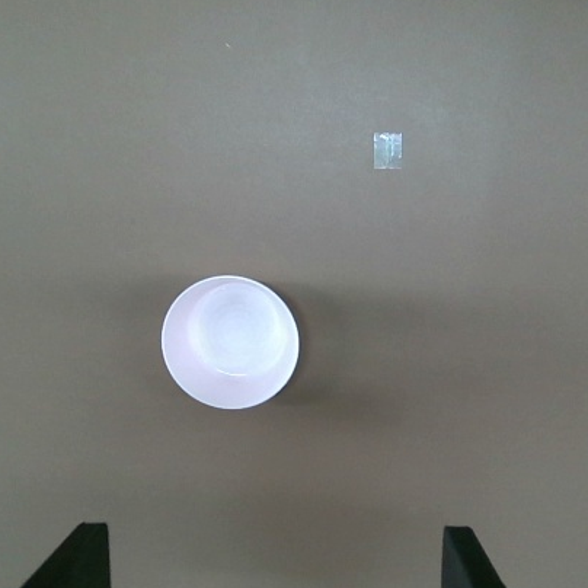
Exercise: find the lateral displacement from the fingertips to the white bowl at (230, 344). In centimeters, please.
7.0 cm to the left
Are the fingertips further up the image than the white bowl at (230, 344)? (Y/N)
N
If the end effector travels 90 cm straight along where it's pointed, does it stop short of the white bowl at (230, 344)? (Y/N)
N
